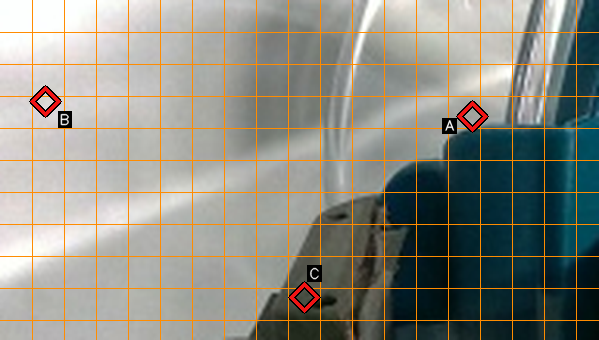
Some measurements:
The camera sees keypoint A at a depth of twenty-three centimetres.
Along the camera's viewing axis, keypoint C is eight centimetres out.
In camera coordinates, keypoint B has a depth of sixteen centimetres.
